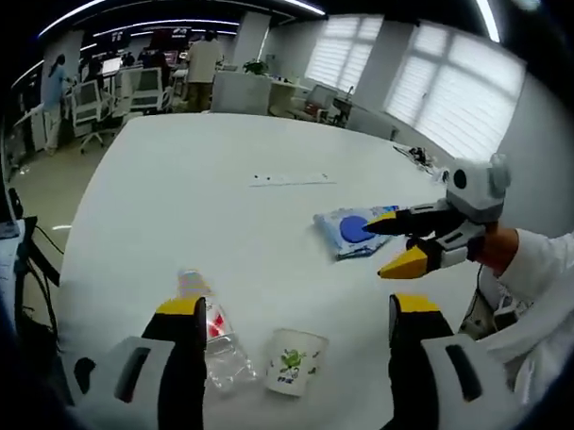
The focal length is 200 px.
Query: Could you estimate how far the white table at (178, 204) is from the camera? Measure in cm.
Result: 37.2 centimeters
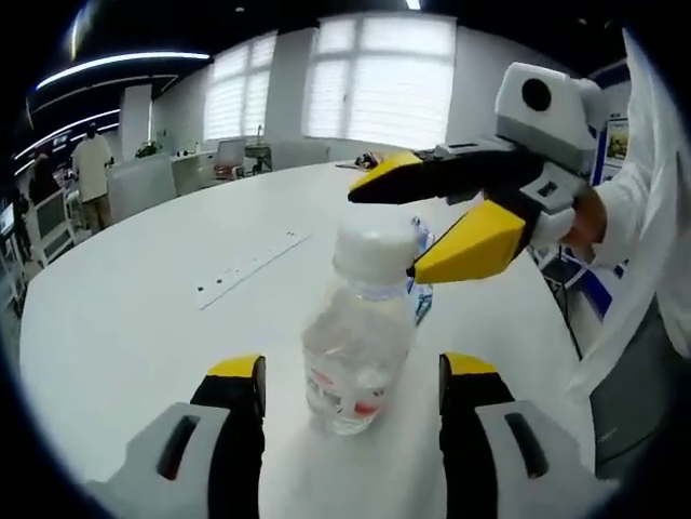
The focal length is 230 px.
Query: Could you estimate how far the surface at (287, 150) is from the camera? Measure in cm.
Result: 145.8 centimeters
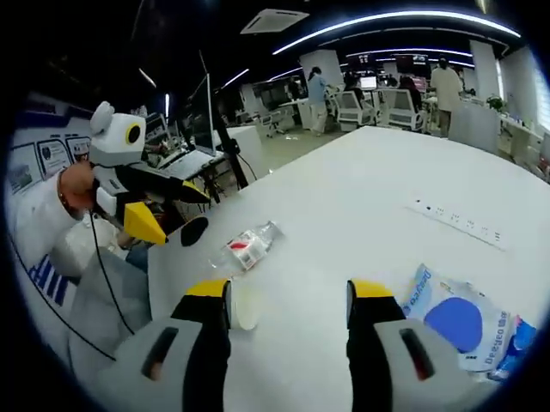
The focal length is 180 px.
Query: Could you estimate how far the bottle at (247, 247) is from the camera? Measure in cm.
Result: 29.5 centimeters
